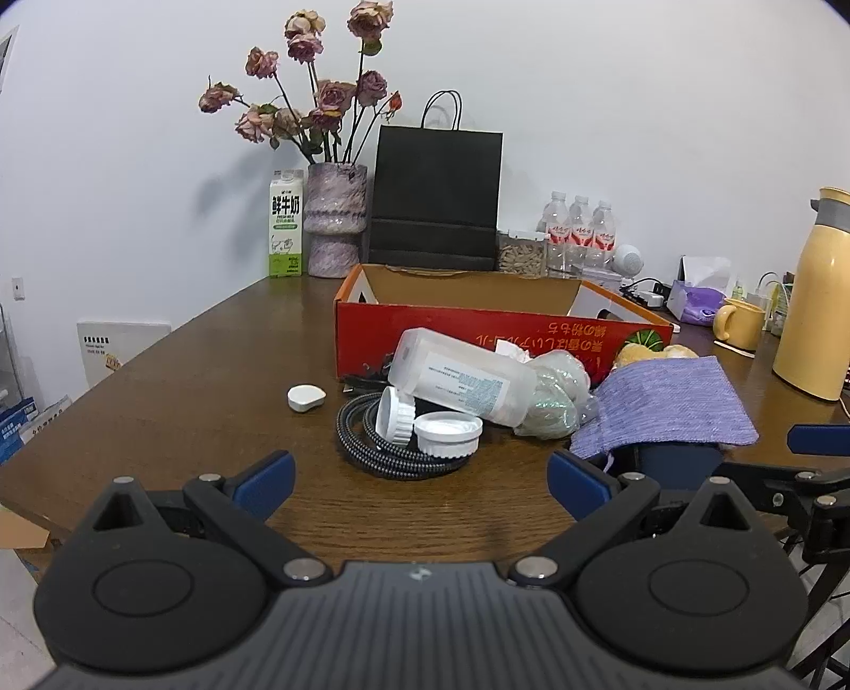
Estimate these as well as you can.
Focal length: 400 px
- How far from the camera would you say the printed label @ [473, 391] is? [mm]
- About 237 mm
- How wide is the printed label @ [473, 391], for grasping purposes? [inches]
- About 1.0 in
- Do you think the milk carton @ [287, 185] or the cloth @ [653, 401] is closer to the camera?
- The cloth
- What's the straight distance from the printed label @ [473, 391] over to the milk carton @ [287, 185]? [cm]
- About 71.5 cm
